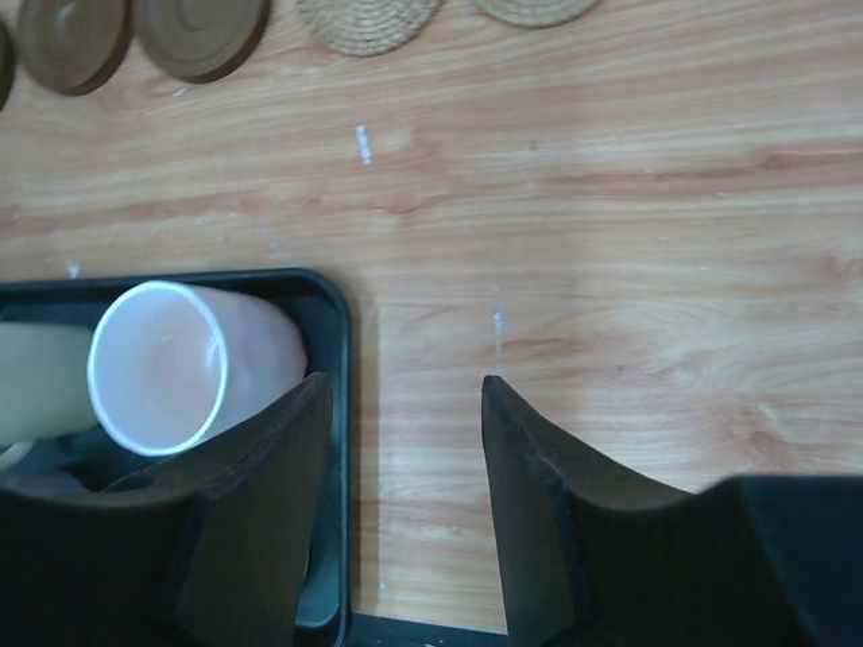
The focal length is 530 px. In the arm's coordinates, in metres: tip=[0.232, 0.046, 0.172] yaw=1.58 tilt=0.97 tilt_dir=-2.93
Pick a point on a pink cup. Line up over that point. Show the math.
Pink cup: at (175, 364)
Spot straight below the gripper: (493, 374)
Gap right in the image ~ -0.186 m
Gap up in the image ~ 0.005 m
Image right, in the arm's axes = (cos(yaw), sin(yaw)) = (cos(1.58), sin(1.58)) = (-0.009, 1.000)
Image up, in the arm's axes = (-sin(yaw), cos(yaw)) = (-1.000, -0.009)
Move = gap right * image right + gap up * image up = -0.186 * (-0.009, 1.000) + 0.005 * (-1.000, -0.009) = (-0.003, -0.186) m
New position = tip + move = (0.232, 0.046) + (-0.003, -0.186) = (0.229, -0.140) m
Length of the move = sqrt((-0.003)**2 + (-0.186)**2) = 0.186 m
Lined up before moving (within 0.02 m)? 0.186 >= 0.02, so no
